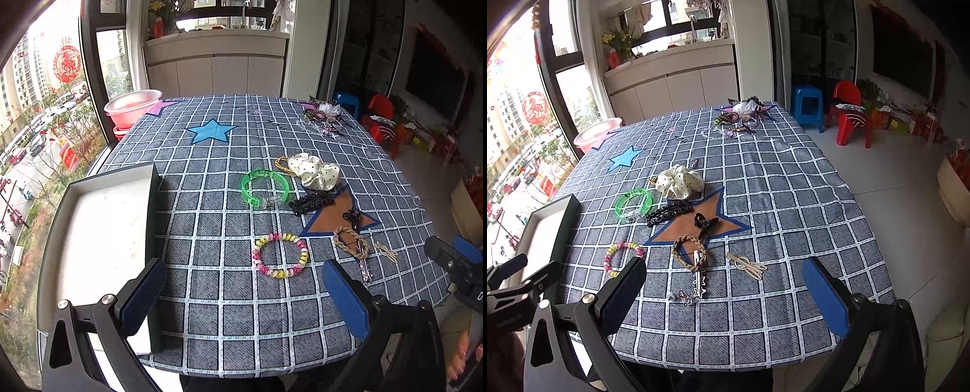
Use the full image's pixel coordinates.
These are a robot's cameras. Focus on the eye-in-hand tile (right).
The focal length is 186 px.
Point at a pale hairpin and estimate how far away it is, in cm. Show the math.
Position in the image: (746, 265)
Edge pixels: (725, 255), (762, 273)
Span in pixels = √((762 − 725)² + (273 − 255)²) = 41 px
Actual span ≈ 5.3 cm
Distance from the camera = focal length × actual span / span in pixels = 186 × 5.3 / 41 = 24.0 cm
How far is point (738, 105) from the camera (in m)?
0.507
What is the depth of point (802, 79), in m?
1.350
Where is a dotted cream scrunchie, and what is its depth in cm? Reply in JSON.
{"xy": [679, 181], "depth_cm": 29.1}
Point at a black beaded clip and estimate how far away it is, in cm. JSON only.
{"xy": [669, 212], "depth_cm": 29.6}
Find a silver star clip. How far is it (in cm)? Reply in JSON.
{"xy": [699, 278], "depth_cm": 21.9}
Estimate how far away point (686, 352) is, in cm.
15.9
